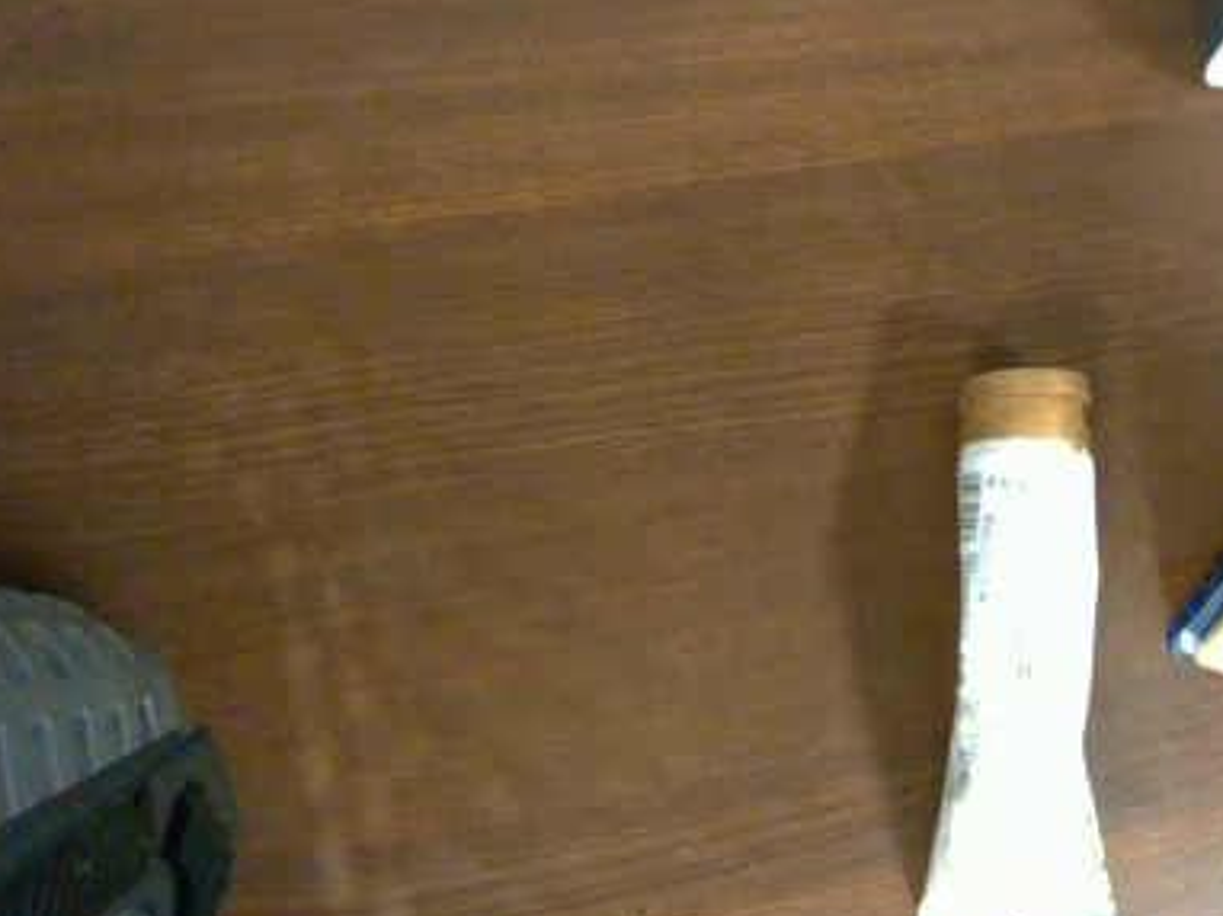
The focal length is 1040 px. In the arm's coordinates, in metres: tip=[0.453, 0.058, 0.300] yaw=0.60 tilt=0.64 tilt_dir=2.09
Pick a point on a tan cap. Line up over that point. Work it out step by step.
Tan cap: at (1022, 405)
Going straight down, the gripper lands at: (698, 643)
Gap right in the image: about 0.114 m
Gap up in the image: about 0.087 m
Image right, in the arm's axes = (cos(yaw), sin(yaw)) = (cos(0.60), sin(0.60)) = (0.825, 0.565)
Image up, in the arm's axes = (-sin(yaw), cos(yaw)) = (-0.565, 0.825)
Move = gap right * image right + gap up * image up = 0.114 * (0.825, 0.565) + 0.087 * (-0.565, 0.825) = (0.045, 0.136) m
Goal = tip + move = (0.453, 0.058) + (0.045, 0.136) = (0.498, 0.194) m
Distance to move = sqrt(0.045^2 + 0.136^2) = 0.143 m
Lined up to begin with (within 0.02 m)? 0.143 >= 0.02, so no
